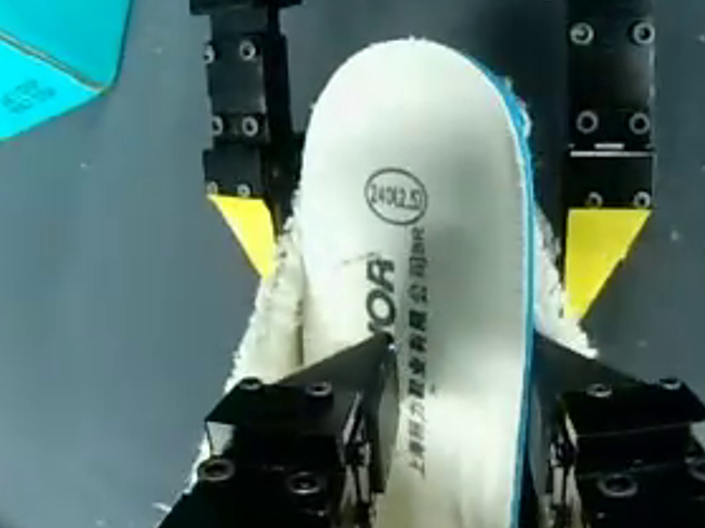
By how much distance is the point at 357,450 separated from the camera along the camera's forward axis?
0.088 m

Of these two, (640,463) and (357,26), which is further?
(357,26)

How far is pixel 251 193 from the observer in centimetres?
14.4

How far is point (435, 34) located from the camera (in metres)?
0.174

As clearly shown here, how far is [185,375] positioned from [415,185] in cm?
14.1

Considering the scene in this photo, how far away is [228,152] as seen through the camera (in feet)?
0.471

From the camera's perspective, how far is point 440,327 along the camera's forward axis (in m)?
0.116

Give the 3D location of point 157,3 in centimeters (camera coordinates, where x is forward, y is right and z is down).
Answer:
(24.1, -10.8, -12.7)

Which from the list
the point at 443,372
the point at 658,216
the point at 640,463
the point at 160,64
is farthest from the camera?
the point at 160,64

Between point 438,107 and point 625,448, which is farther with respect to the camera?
point 438,107

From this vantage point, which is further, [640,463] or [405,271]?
[405,271]

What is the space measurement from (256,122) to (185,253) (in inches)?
3.69

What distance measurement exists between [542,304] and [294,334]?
0.206 ft

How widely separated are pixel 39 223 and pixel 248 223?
0.192m

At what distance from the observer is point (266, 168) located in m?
0.142

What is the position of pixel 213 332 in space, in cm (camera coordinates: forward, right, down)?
(20.5, -5.5, 2.8)

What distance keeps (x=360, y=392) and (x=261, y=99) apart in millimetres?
81

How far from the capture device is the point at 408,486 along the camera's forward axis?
0.118 meters

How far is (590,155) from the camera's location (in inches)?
4.20

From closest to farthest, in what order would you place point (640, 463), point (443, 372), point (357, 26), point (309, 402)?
point (640, 463), point (309, 402), point (443, 372), point (357, 26)

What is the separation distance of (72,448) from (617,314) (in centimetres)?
26.6

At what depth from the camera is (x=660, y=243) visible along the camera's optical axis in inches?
5.47

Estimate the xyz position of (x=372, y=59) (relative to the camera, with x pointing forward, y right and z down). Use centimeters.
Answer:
(11.6, 0.4, -4.6)
